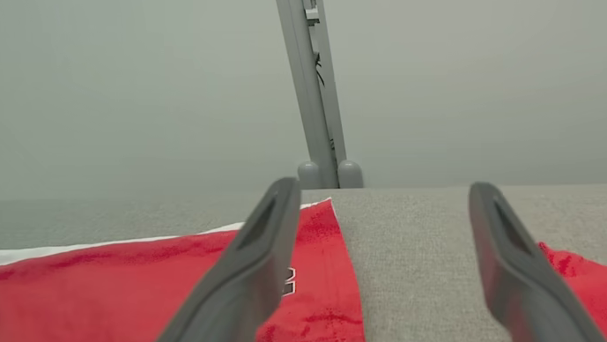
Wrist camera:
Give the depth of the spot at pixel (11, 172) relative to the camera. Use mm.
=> Estimated at 982 millimeters.
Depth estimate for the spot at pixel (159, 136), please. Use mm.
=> Estimated at 813 millimeters.
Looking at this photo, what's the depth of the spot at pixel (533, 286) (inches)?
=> Somewhere near 2.8 inches.
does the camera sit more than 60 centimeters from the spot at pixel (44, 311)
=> No.
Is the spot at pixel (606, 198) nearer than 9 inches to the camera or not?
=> No.
